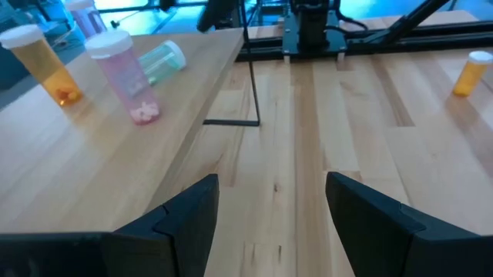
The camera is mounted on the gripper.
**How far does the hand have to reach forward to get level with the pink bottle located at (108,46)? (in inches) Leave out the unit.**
2.4

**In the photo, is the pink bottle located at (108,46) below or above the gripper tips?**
above

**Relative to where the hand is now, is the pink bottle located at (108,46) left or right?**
left

